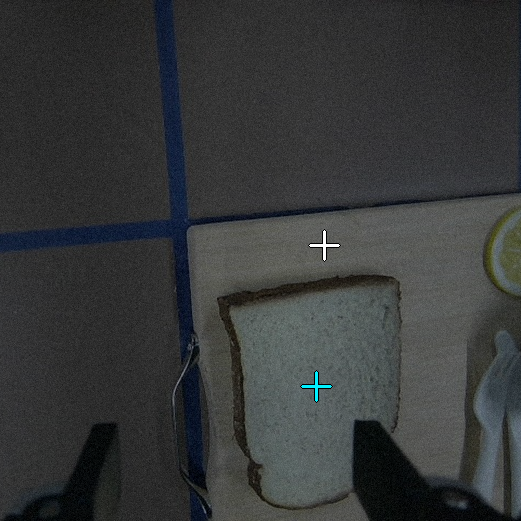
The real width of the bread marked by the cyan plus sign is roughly 0.103m.
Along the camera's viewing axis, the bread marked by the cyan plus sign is 0.295m out.
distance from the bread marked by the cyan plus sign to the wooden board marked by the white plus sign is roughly 0.083m
